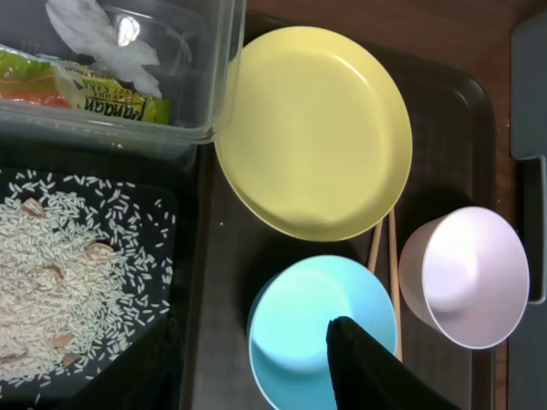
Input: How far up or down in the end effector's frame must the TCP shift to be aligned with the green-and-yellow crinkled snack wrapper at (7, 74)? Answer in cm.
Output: Up by 4.4 cm
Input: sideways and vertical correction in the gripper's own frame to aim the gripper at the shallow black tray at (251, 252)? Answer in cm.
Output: Left by 0.1 cm; down by 9.6 cm
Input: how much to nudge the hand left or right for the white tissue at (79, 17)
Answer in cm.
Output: Left by 12.3 cm
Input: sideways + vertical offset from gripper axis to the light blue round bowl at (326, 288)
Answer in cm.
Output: Right by 6.4 cm; down by 13.2 cm
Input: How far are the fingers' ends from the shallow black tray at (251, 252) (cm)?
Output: ~20.9 cm
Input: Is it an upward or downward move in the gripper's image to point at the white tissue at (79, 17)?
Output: Up
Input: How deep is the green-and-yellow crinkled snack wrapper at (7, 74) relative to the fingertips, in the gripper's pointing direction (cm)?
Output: ~18.4 cm
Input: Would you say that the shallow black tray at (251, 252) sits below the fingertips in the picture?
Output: No
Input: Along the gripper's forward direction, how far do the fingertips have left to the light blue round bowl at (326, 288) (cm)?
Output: ~18.4 cm
